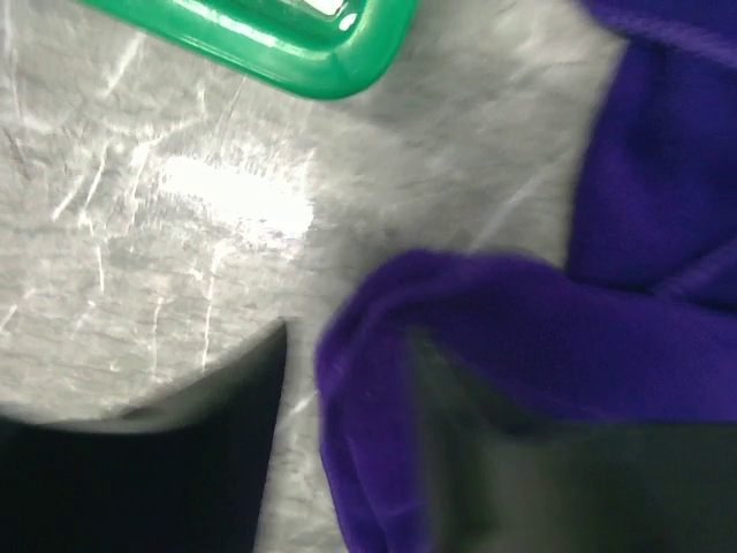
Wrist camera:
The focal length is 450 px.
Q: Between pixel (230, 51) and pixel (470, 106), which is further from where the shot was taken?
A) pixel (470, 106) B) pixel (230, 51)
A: A
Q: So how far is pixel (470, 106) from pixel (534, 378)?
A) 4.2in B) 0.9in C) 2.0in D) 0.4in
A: A
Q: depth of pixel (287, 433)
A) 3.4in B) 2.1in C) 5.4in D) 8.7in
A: D
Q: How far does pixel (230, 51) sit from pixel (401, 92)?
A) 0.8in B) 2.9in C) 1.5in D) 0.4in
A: B
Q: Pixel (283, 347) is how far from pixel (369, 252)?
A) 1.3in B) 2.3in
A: B
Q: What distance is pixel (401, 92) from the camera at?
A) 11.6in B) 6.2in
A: B
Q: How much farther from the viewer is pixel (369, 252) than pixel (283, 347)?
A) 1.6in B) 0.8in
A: A
